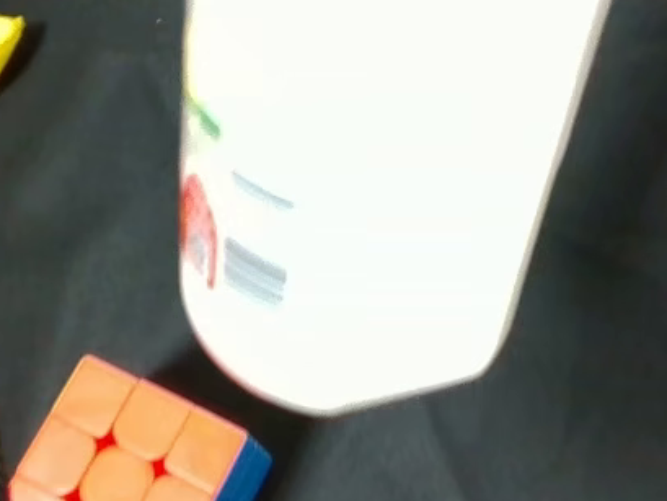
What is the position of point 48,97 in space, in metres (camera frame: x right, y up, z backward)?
(-0.114, 0.062, -0.400)

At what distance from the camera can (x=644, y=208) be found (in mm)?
366

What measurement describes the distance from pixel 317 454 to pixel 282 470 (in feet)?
0.04

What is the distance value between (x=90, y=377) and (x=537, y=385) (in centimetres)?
15.1

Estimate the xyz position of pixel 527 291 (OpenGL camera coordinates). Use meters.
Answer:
(0.070, -0.015, -0.359)

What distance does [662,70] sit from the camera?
38.4cm

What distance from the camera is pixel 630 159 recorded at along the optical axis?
37.3cm

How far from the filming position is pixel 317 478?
0.34 meters

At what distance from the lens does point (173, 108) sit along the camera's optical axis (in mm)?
395

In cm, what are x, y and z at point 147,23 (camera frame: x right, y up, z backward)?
(-7.7, 9.4, -40.9)

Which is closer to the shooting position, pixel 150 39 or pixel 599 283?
pixel 599 283

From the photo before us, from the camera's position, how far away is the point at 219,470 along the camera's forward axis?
0.29 m

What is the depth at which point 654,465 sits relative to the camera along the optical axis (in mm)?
336

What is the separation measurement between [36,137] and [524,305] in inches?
7.87

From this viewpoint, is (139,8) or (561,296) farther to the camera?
(139,8)

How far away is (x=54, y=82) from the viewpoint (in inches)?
15.85

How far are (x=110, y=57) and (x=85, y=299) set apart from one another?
0.335 ft

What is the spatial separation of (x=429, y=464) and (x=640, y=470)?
70 millimetres

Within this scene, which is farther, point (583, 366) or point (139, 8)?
point (139, 8)

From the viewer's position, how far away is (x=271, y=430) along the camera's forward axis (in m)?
0.35
